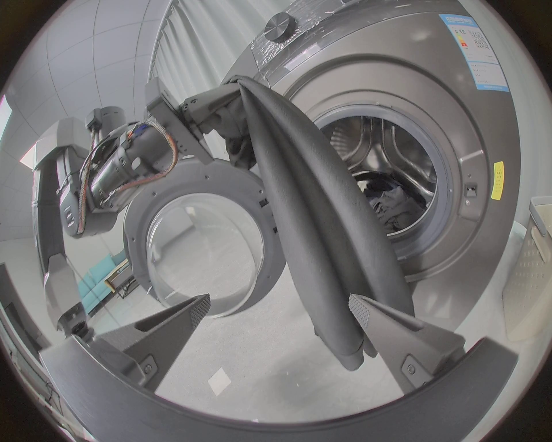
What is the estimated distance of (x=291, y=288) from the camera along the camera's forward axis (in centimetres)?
72.8

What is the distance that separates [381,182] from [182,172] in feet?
1.97

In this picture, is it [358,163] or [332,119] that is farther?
[358,163]

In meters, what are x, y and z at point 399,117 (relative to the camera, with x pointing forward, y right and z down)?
(0.143, 0.169, -0.141)

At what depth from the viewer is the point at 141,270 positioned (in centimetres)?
29.7

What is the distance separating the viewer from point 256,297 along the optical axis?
1.372ft

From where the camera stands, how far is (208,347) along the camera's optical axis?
56.0 centimetres

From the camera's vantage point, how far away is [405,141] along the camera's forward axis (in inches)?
13.04

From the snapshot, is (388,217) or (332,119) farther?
(388,217)

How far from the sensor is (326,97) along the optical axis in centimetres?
19.4

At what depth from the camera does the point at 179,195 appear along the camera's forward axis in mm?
300

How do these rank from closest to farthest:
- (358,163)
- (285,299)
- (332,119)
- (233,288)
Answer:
(332,119) < (233,288) < (358,163) < (285,299)

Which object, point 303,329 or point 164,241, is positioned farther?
point 303,329

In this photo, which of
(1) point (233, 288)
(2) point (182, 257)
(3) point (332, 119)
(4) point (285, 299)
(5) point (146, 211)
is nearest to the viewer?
(3) point (332, 119)

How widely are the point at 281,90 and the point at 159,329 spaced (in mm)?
341

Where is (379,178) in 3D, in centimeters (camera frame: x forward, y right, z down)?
(45.1, 36.1, -14.5)

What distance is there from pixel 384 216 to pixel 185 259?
0.53 metres

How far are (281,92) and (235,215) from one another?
0.28 metres

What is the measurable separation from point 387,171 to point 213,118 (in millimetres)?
527

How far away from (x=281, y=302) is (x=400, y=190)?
2.209 ft

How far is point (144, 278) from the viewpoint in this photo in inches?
11.94

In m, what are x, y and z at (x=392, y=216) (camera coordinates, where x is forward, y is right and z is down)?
(0.331, 0.302, -0.009)

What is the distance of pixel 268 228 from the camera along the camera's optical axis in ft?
1.25
